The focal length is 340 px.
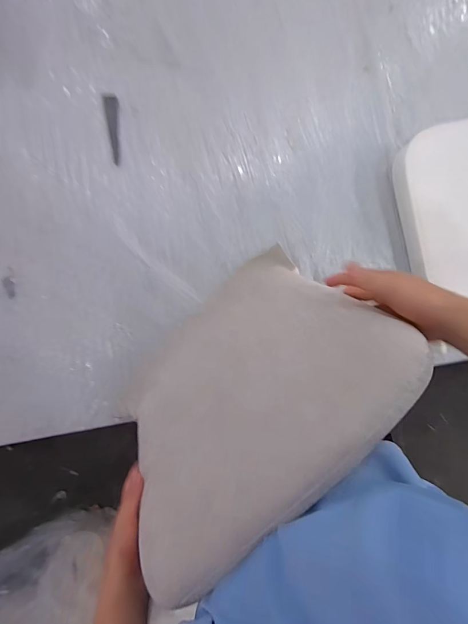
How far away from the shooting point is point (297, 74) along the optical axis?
70.0 centimetres

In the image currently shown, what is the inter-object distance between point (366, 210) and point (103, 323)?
60.2 centimetres

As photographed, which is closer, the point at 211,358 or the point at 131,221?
the point at 211,358

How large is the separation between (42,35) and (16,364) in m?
0.724

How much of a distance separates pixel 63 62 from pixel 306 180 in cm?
59.1

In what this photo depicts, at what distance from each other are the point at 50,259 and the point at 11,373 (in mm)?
259

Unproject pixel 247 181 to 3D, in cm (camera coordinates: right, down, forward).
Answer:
(2.8, -27.5, 71.7)

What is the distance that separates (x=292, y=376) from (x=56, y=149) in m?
0.682

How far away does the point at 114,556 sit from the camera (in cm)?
43.6

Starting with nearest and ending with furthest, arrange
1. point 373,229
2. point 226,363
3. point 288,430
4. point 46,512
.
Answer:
point 288,430
point 226,363
point 373,229
point 46,512

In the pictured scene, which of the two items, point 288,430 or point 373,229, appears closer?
point 288,430

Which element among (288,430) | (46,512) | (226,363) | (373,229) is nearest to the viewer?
(288,430)

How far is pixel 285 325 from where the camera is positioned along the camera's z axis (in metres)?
0.513

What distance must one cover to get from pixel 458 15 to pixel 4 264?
1095 millimetres

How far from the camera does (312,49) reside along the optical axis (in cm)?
69.7

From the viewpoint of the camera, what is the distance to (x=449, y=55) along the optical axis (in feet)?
2.285

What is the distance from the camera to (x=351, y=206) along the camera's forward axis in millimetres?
707

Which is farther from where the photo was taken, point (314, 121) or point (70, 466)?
point (70, 466)

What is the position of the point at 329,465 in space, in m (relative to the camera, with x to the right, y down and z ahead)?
(0.100, 0.159, 0.352)

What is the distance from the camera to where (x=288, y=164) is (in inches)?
27.88

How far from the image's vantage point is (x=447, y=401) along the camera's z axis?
131.1 centimetres

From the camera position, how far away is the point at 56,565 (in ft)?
3.627

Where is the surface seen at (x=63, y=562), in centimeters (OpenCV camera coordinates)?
(-55.3, 81.1, 109.8)
